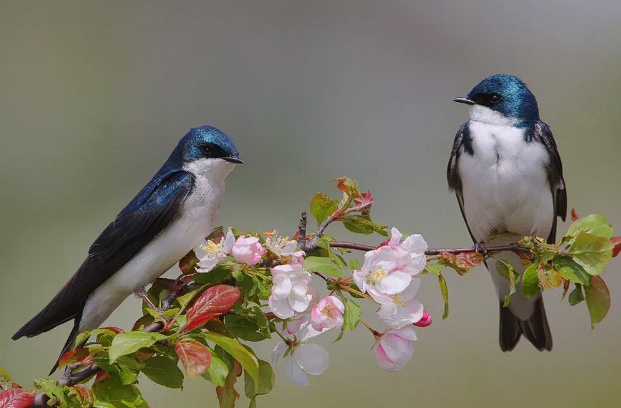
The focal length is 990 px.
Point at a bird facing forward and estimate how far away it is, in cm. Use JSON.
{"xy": [508, 190], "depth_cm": 44.9}
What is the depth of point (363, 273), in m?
0.279
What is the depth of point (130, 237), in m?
0.355
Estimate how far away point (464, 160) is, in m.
0.463
